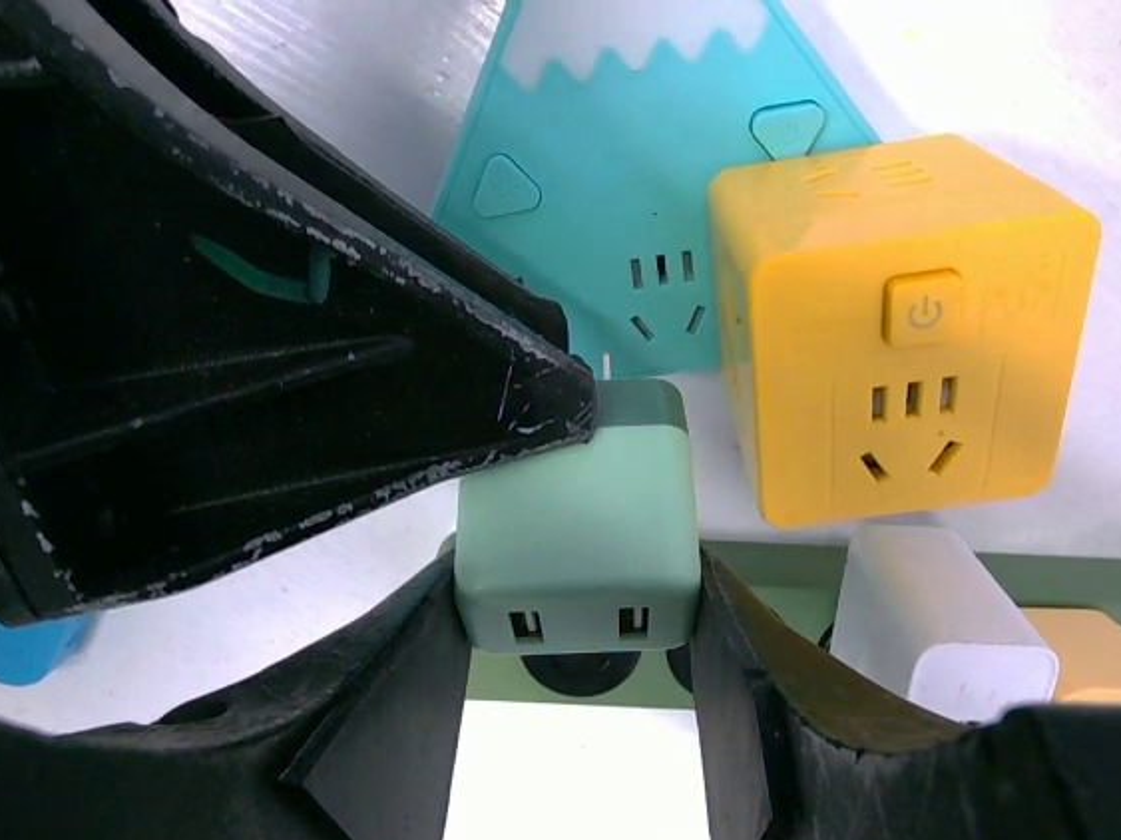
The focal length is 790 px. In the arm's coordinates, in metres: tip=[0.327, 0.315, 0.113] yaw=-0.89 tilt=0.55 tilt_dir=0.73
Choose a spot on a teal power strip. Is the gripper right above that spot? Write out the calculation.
Teal power strip: at (586, 160)
Where the gripper would land: (581, 570)
Offset right in the image ≈ -0.002 m
Offset up in the image ≈ 0.077 m
Image right, in the arm's axes = (cos(yaw), sin(yaw)) = (cos(-0.89), sin(-0.89)) = (0.629, -0.777)
Image up, in the arm's axes = (-sin(yaw), cos(yaw)) = (0.777, 0.629)
Move = offset right × image right + offset up × image up = -0.002 × (0.629, -0.777) + 0.077 × (0.777, 0.629) = (0.059, 0.050) m
Goal = tip + move = (0.327, 0.315) + (0.059, 0.050) = (0.386, 0.365) m
Length of the move = √(0.059² + 0.050²) = 0.077 m
Lined up (within 0.02 m)? 0.077 ≥ 0.02, so no
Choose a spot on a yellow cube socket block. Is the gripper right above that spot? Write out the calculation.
Yellow cube socket block: at (904, 283)
Where the gripper would land: (581, 570)
Offset right in the image ≈ 0.055 m
Offset up in the image ≈ 0.054 m
Image right, in the arm's axes = (cos(yaw), sin(yaw)) = (cos(-0.89), sin(-0.89)) = (0.629, -0.777)
Image up, in the arm's axes = (-sin(yaw), cos(yaw)) = (0.777, 0.629)
Move = offset right × image right + offset up × image up = 0.055 × (0.629, -0.777) + 0.054 × (0.777, 0.629) = (0.077, -0.009) m
Goal = tip + move = (0.327, 0.315) + (0.077, -0.009) = (0.404, 0.306) m
Length of the move = √(0.077² + (-0.009)²) = 0.078 m
Lined up (within 0.02 m)? 0.078 ≥ 0.02, so no
